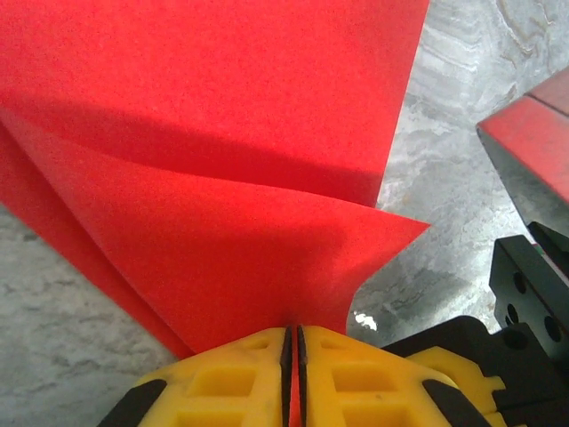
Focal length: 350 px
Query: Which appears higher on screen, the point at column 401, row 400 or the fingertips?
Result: The fingertips.
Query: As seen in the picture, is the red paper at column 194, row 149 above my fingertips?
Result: Yes.
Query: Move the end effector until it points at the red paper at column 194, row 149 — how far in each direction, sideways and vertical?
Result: Left: 0.7 inches, up: 2.1 inches.
